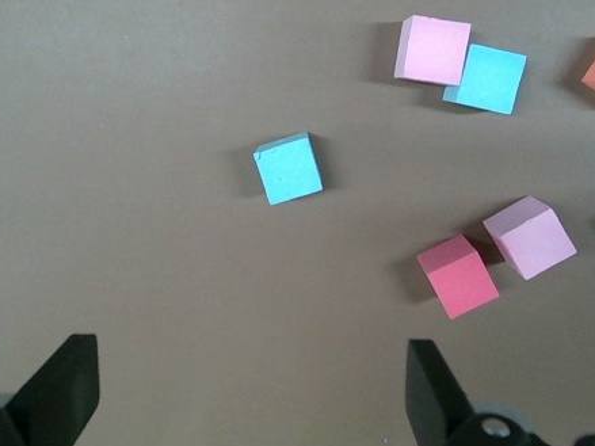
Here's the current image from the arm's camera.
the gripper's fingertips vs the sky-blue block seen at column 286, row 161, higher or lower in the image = lower
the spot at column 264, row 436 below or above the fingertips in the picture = below
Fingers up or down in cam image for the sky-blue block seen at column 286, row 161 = up
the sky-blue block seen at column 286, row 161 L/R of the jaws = right
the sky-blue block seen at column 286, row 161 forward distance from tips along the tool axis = 0.394 m
